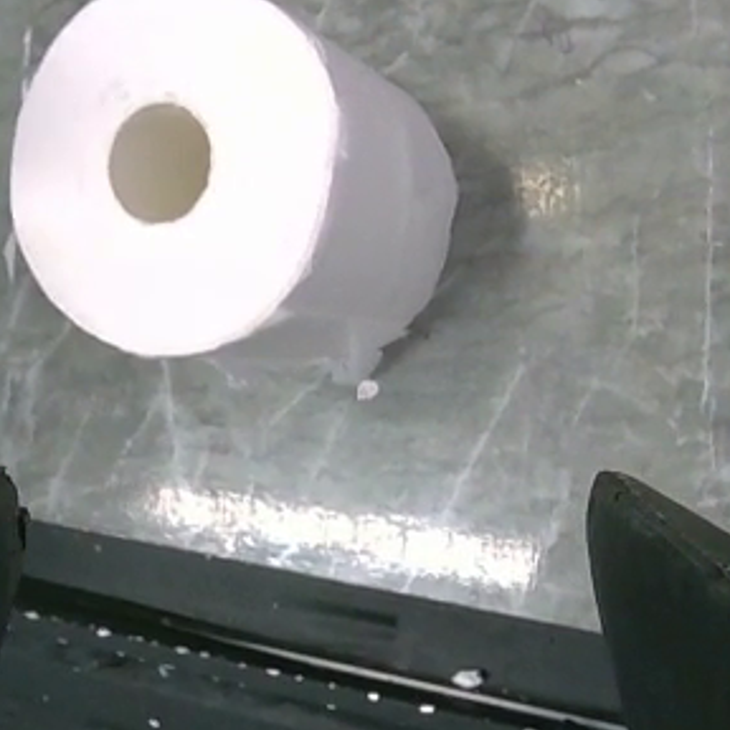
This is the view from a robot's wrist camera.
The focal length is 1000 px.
Rotate the picture 90 degrees anticlockwise: which edge, top or bottom, is the roll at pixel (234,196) now closer to?
Bottom.
Placing a thin print of this photo face down on a lightbox and looking down through the paper, which side would the roll appear on: left or right?
Right.
